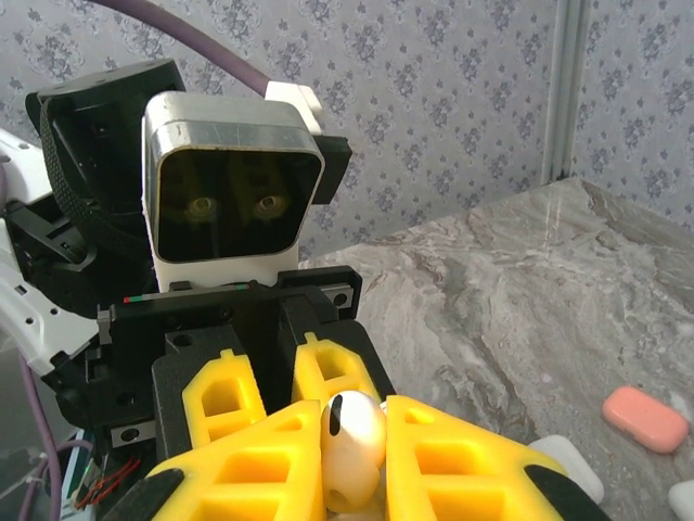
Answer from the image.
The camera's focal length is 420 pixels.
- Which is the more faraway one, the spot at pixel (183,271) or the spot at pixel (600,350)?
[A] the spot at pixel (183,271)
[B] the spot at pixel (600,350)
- [B] the spot at pixel (600,350)
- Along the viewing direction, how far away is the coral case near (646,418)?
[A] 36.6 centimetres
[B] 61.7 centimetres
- [A] 36.6 centimetres
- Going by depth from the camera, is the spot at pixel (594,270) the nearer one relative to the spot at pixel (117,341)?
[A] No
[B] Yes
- [A] No
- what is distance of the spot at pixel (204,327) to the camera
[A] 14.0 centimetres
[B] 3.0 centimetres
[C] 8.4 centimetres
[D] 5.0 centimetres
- [A] 14.0 centimetres
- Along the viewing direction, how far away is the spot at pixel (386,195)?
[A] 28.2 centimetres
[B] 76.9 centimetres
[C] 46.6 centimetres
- [B] 76.9 centimetres
